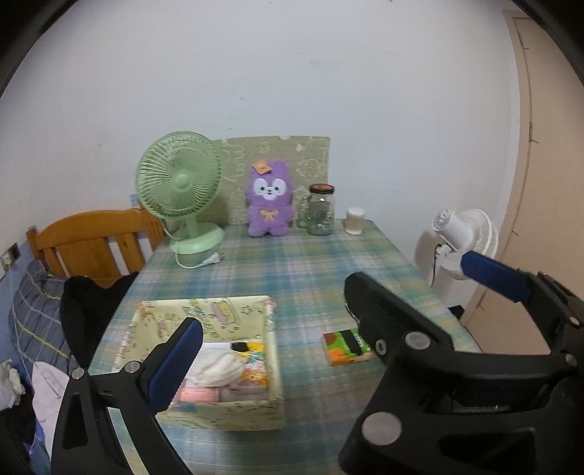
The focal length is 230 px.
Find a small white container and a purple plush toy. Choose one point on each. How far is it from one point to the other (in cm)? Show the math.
Small white container: at (354, 221), depth ≈ 65.1 cm
Purple plush toy: at (269, 199), depth ≈ 61.0 cm
Difference across the image ≈ 25.5 cm
Depth difference = 65.1 - 61.0 = 4.1 cm
Distance = √(difference across the image² + depth difference²) = √(25.5² + 4.1²) = 25.8 cm
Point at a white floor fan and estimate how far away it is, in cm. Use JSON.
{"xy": [470, 234], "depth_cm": 63.7}
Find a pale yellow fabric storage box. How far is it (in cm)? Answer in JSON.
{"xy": [204, 413], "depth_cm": 16.8}
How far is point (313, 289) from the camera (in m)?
0.459
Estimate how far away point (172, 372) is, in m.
0.076
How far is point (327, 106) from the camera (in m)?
0.570
